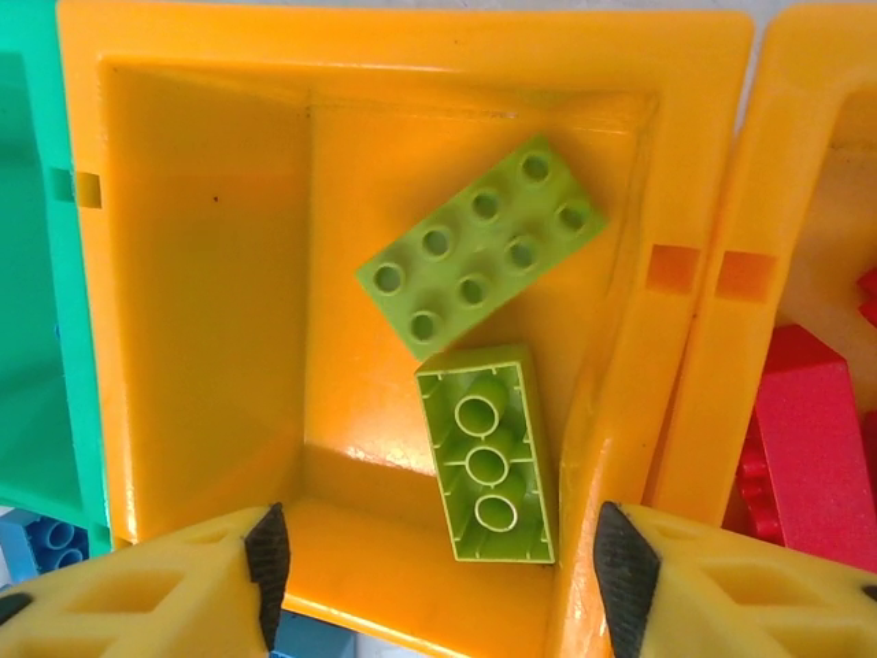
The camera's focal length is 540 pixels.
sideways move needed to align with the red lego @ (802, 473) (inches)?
3 to the right
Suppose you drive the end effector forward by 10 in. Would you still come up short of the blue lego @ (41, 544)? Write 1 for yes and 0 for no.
0
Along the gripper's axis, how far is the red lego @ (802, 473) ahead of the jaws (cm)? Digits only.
3
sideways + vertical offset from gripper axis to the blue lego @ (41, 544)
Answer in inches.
9 to the left / 6 down
